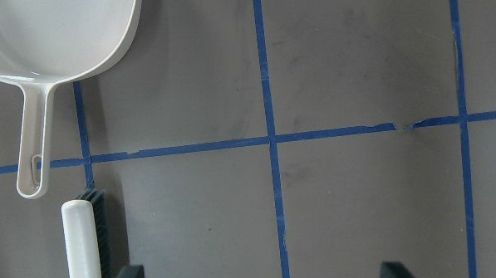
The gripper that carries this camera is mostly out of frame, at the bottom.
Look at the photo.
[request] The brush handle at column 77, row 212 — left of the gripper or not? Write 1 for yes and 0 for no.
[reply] 1
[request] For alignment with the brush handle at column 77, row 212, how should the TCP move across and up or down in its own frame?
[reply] 19.7 centimetres left / 6.4 centimetres down
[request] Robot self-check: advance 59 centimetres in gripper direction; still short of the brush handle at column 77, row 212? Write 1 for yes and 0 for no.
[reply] 0
